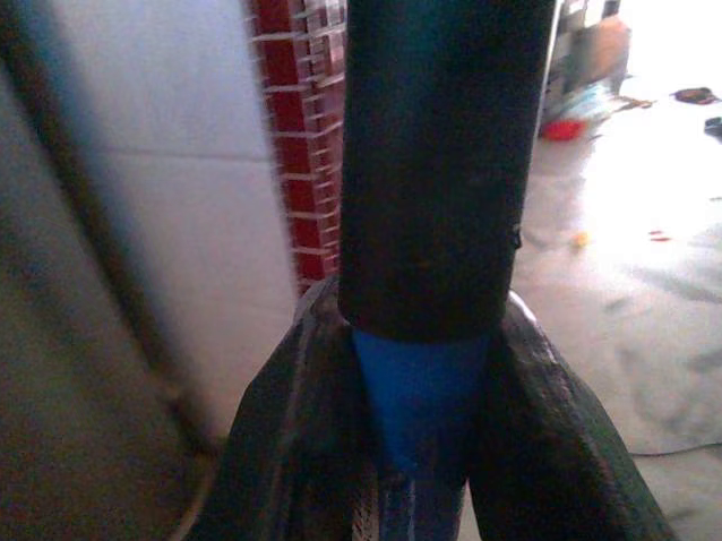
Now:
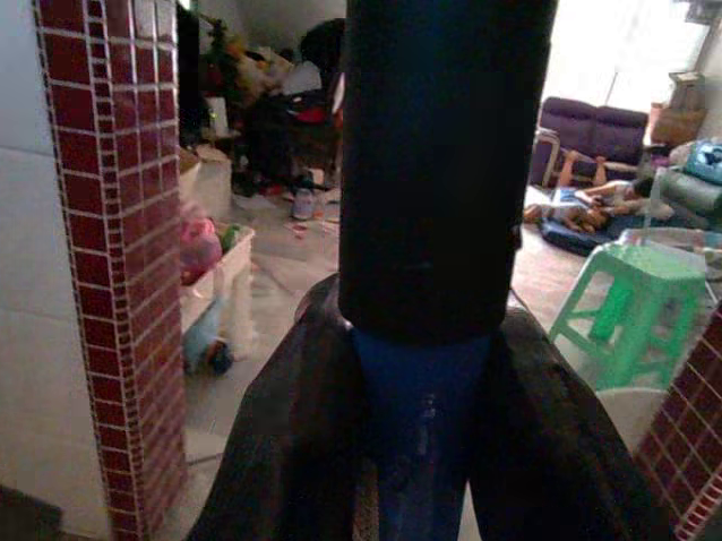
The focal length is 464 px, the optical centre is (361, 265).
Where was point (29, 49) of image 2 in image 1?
[243, 60]
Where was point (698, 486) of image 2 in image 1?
out of view
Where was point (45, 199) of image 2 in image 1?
[264, 204]
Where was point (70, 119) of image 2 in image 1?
[287, 124]
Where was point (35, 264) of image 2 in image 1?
[260, 264]
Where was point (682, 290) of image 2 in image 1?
out of view
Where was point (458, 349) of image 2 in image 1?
on the gripper
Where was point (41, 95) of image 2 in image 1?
[255, 104]
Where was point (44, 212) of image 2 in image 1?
[264, 216]
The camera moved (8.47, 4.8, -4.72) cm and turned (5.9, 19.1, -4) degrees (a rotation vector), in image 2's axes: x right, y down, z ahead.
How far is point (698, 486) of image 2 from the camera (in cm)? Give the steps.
Match in image 1: out of view, so can't triangulate
Depth by eye ≈ 69.2 cm
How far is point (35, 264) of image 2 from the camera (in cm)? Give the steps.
Match in image 1: (260, 264)
Lens distortion: small
Corrected for the turn = (260, 264) rotated by (-5.9, -19.1, 4) degrees = (76, 302)
Shift in x = 76 - 35 = 41 px
Pixels from centre = 76 - 361 = -285 px
Depth = (focal length × move right - pixels from centre × move ahead) / shift = (464 × 8.47 - (-285) × (-4.72)) / 41 = (3930.08 - 1345.2) / 41 = 2584.88 / 41 = 63.0 cm
